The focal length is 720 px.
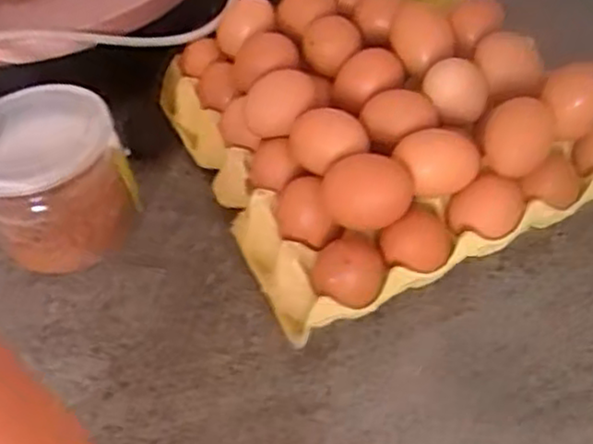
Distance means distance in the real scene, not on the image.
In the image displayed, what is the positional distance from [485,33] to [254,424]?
1.007 ft

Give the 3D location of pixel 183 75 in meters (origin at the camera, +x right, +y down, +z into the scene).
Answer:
(-0.089, -0.117, 0.577)

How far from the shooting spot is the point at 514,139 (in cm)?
44.8

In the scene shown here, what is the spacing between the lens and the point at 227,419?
0.415m

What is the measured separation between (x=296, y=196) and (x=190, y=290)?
98mm

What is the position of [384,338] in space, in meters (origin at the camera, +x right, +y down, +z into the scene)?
(0.053, 0.071, 0.438)

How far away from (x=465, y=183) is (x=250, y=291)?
15.4cm

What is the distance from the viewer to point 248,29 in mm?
547

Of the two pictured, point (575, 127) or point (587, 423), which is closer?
point (587, 423)

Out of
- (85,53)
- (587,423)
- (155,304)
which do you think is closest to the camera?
(587,423)

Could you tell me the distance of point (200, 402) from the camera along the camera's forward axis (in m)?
0.426

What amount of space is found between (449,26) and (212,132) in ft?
0.618

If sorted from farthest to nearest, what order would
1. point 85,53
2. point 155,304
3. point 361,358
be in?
point 85,53
point 155,304
point 361,358

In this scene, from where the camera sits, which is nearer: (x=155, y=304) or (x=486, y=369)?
(x=486, y=369)

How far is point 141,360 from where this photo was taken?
1.474 ft

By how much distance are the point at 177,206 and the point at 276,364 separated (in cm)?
16.1

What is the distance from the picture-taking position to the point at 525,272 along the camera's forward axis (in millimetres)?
457

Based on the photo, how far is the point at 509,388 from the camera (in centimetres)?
40.3

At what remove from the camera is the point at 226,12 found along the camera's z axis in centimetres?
55.4

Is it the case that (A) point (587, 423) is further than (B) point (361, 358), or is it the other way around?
(B) point (361, 358)

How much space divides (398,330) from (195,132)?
0.761 ft

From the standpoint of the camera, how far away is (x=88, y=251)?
19.44 inches

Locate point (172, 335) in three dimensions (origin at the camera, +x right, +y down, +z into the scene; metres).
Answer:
(-0.077, 0.071, 0.459)
